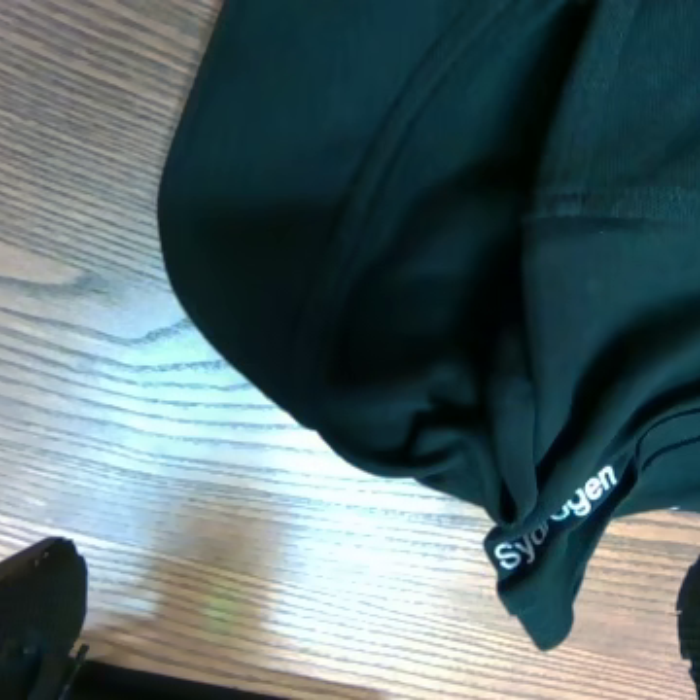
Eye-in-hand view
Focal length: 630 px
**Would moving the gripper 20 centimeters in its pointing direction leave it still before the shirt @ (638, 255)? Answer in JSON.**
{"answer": false}

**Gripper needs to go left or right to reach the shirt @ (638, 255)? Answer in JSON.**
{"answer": "right"}

